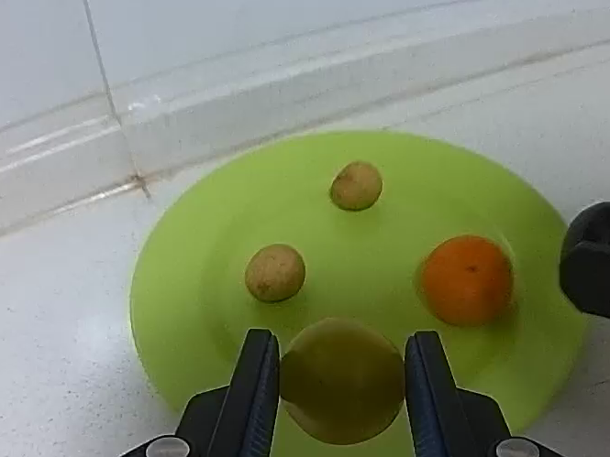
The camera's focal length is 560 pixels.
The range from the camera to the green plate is 10 in.
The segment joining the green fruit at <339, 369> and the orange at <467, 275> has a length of 5 in.
